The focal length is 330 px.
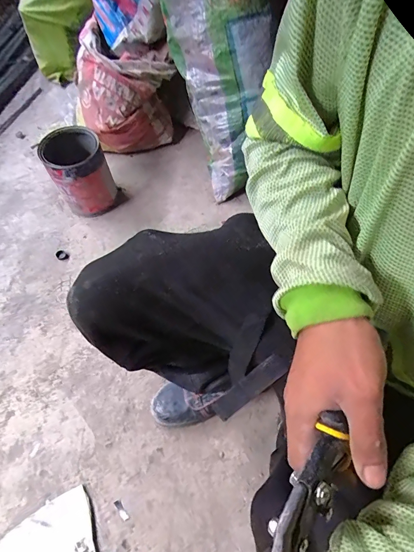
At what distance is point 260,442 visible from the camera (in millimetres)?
709

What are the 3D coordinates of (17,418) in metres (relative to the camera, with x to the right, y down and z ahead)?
(-0.429, 0.321, 0.745)

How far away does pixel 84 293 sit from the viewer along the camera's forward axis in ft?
1.29

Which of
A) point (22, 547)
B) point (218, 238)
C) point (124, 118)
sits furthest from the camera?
point (124, 118)

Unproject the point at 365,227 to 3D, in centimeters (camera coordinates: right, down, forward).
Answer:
(12.9, -3.9, 26.7)

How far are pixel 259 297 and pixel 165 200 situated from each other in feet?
2.36

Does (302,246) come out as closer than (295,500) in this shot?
No

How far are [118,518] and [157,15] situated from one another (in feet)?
3.90

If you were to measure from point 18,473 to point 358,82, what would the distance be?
0.87 m

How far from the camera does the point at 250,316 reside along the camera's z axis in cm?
38.6

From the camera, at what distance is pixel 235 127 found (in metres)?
0.90

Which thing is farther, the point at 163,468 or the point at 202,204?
the point at 202,204

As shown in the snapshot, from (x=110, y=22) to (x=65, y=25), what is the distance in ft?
1.69

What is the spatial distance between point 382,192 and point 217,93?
0.77m

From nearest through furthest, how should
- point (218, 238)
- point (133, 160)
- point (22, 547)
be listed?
point (218, 238) → point (22, 547) → point (133, 160)

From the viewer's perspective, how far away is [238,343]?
14.84 inches

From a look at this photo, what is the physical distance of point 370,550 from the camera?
0.20 m

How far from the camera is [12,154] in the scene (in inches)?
44.50

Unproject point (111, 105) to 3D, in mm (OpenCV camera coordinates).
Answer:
(-285, -510, 986)

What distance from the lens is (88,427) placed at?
725 mm

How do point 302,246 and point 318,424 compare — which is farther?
point 302,246

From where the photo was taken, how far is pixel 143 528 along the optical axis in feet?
2.09

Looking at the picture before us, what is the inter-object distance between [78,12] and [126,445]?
160.1 centimetres
